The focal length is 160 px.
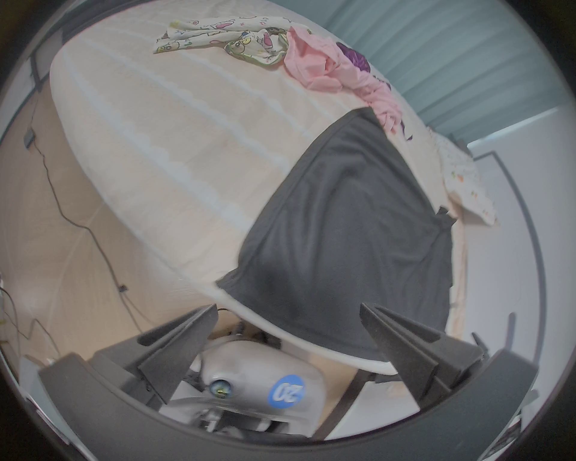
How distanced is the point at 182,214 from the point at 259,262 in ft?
0.246

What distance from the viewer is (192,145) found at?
12.1cm

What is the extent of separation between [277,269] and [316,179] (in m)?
0.103

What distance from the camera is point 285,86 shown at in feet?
0.621

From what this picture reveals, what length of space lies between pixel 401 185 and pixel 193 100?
1.190ft

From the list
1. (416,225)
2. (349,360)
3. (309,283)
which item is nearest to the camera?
(309,283)

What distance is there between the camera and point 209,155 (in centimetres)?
12.7

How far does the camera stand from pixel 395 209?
0.236 metres

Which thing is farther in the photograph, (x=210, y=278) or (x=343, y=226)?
(x=343, y=226)

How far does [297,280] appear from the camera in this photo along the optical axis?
0.459 ft

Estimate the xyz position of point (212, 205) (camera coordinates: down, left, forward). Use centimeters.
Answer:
(-2.1, 6.3, 12.3)

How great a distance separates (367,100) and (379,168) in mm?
250

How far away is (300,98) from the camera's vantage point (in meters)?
0.198

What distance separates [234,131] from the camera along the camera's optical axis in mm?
143

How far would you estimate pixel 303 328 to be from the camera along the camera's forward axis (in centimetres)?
13.9

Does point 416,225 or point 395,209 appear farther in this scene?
point 416,225

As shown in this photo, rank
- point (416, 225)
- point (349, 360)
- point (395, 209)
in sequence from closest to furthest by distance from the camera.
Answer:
point (349, 360) < point (395, 209) < point (416, 225)

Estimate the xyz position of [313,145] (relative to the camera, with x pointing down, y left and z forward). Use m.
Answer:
(-0.110, -0.033, 0.184)

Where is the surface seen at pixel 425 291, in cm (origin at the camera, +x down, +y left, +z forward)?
(12.7, -28.9, 24.7)

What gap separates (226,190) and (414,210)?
1.164 feet

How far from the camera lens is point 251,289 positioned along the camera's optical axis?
4.92 inches

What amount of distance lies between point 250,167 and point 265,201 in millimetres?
39

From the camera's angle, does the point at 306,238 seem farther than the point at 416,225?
No
